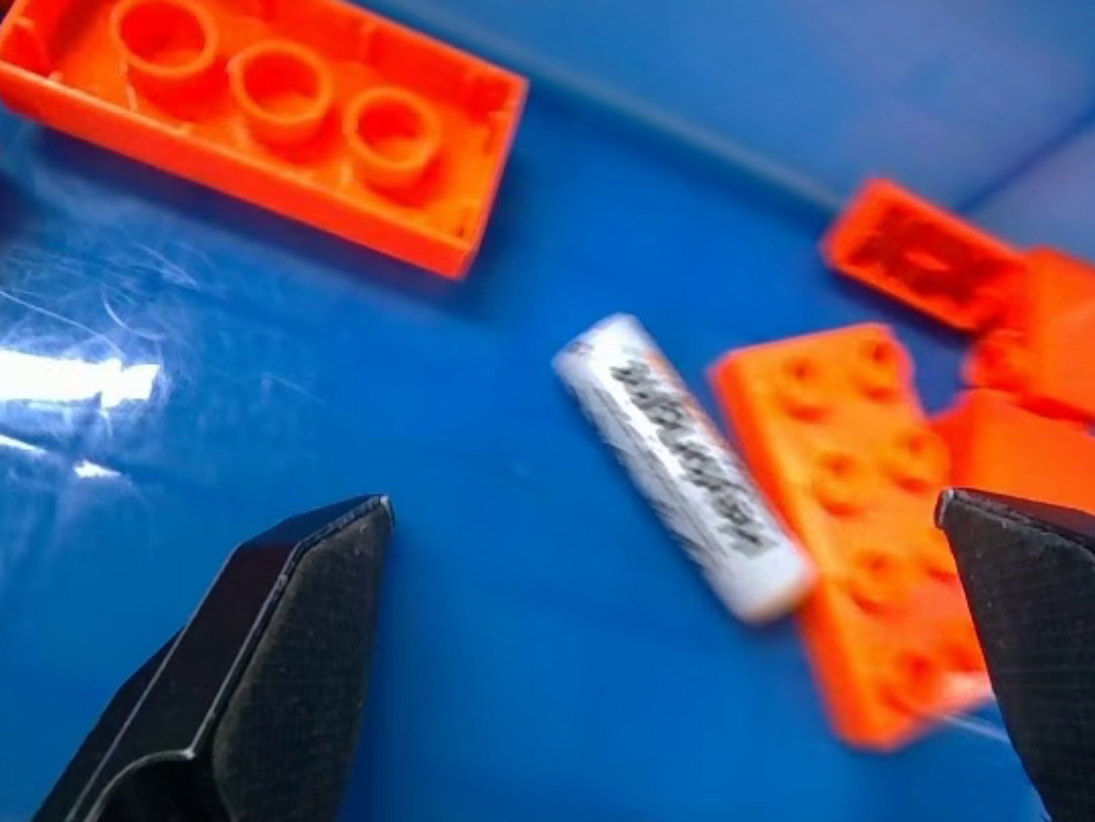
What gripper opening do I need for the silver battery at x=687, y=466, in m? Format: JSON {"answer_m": 0.014}
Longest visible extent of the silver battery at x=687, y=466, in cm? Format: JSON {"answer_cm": 4.8}
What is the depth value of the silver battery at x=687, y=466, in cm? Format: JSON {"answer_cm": 10.9}
